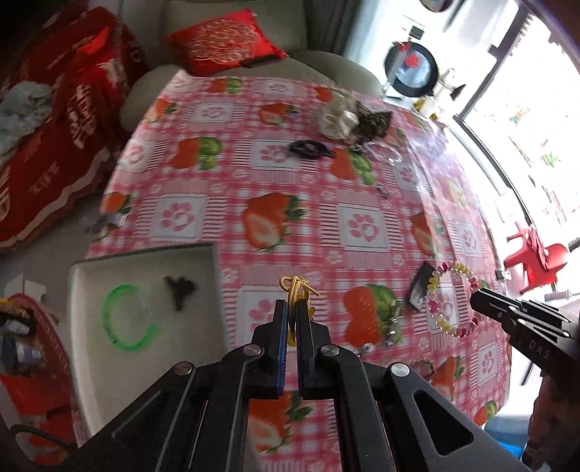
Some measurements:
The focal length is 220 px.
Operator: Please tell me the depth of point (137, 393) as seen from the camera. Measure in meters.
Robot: Estimated at 0.168 meters.
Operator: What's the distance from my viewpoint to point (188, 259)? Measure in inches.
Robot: Roughly 9.2 inches from the viewpoint.
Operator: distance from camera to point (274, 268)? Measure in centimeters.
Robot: The camera is 26.3 centimeters from point (274, 268).
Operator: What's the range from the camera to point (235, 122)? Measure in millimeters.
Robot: Approximately 358 millimeters.
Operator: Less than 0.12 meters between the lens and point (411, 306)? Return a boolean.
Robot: false
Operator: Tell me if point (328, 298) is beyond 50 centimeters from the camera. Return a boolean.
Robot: false
